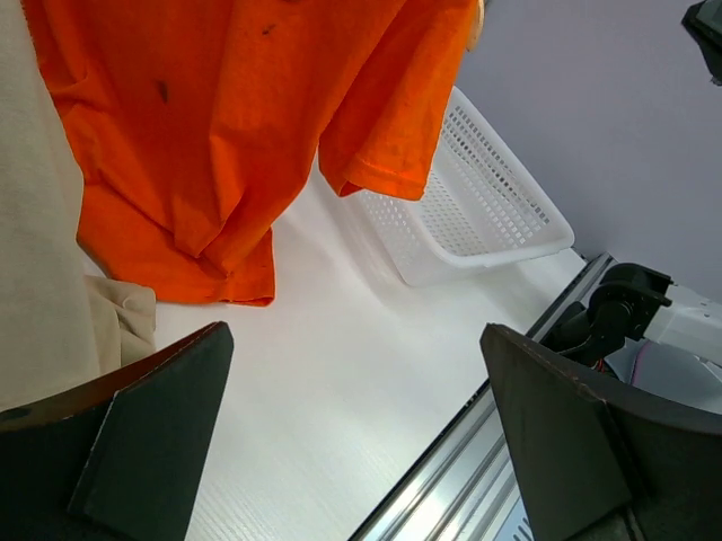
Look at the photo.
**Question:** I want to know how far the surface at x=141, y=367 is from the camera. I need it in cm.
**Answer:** The depth is 9.9 centimeters.

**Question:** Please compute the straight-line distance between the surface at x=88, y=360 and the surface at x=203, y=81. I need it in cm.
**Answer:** That's roughly 26.3 centimeters.

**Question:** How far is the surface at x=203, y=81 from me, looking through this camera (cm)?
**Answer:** 36.7 centimeters.

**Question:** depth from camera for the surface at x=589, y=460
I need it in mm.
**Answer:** 81 millimeters, roughly.

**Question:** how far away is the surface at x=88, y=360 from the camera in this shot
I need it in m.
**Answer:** It's roughly 0.198 meters from the lens.

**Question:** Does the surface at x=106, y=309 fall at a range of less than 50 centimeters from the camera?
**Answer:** yes

